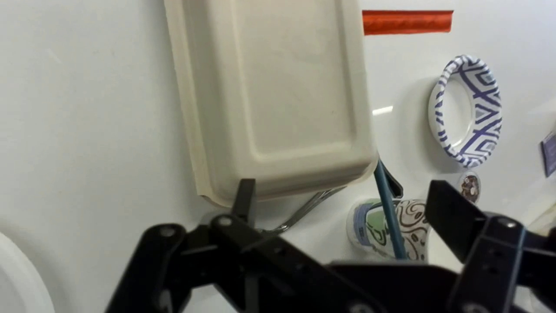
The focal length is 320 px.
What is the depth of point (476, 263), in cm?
8.6
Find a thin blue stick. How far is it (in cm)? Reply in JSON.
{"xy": [396, 238], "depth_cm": 23.9}
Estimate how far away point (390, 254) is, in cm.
30.8
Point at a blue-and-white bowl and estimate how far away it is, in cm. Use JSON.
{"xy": [464, 102], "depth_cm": 46.9}
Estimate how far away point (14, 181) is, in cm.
21.6
